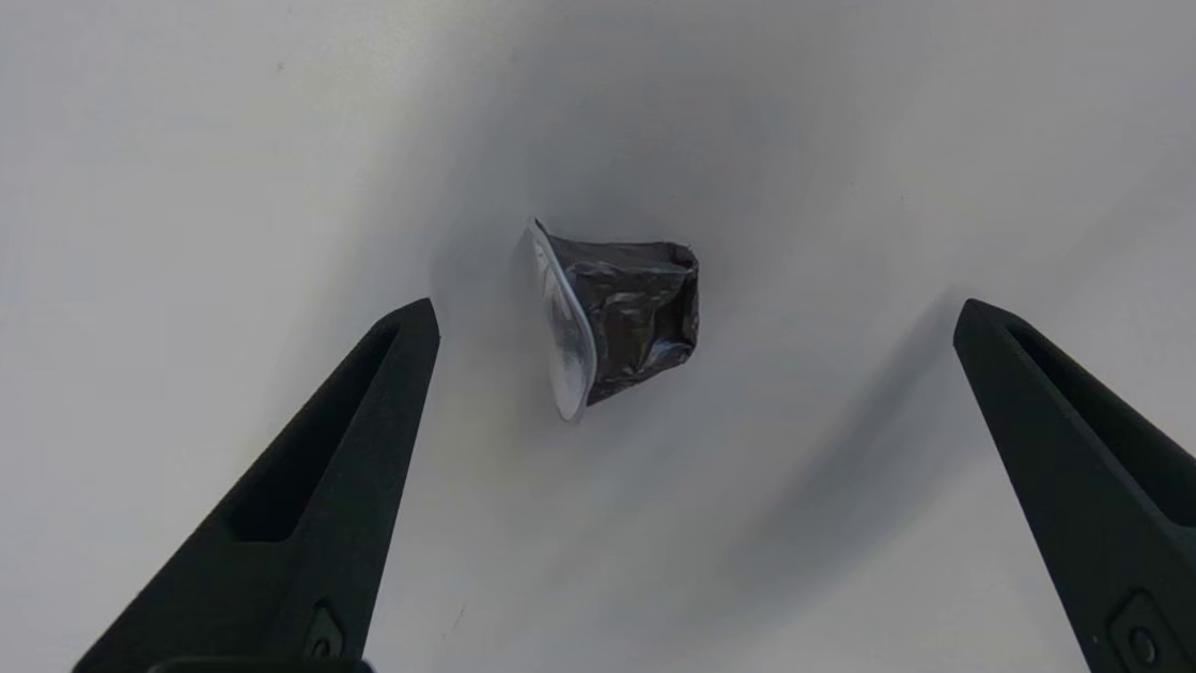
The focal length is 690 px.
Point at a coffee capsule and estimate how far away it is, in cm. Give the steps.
Position in the image: (617, 316)
Opposite edges: (548, 321), (699, 298)
Apparent span = √((699 − 548)² + (321 − 298)²) = 153 px
Actual span ≈ 2.6 cm
Depth = focal length × actual span / apparent span = 690 × 2.6 / 153 = 11.7 cm
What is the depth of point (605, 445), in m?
0.151
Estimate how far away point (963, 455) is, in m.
0.153
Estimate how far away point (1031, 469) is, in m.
0.098
